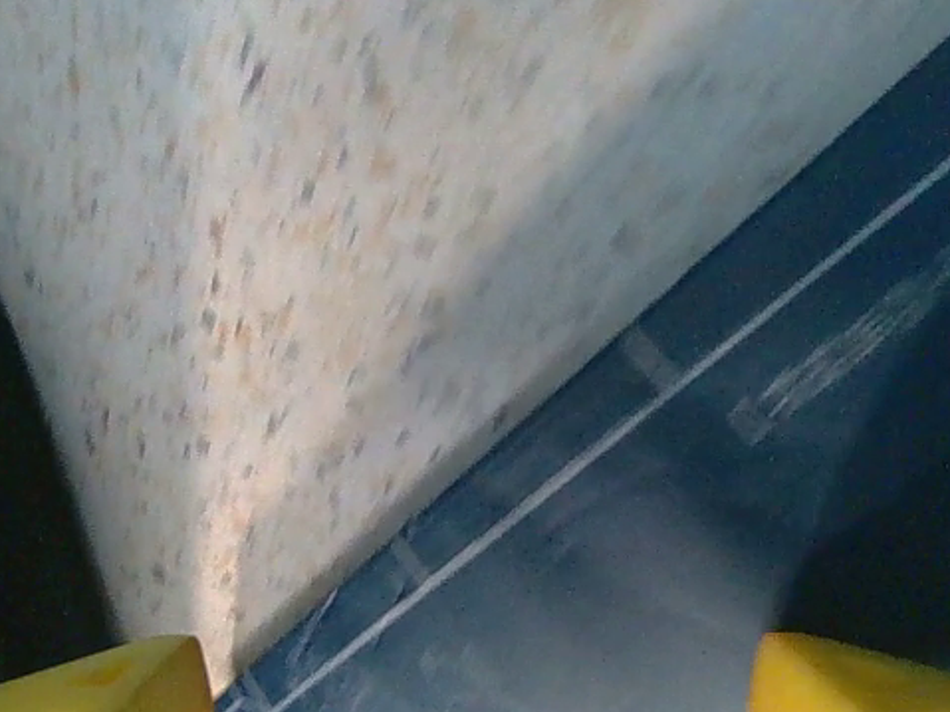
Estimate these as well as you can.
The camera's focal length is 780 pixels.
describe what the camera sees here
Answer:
A blurry close view of a pale speckled surface meeting a dark blue surface with light lines along a diagonal edge, with yellow gripper tips at the bottom corners.
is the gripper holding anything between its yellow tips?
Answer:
No, there's nothing gripped between them.
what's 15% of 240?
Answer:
it's 36
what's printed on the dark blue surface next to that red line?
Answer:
the line is pale grey, not red
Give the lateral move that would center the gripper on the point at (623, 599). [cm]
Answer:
right by 2.0 centimeters
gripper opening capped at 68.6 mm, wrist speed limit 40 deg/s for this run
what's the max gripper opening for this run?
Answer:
The gripper opening is capped at 68.6 mm.
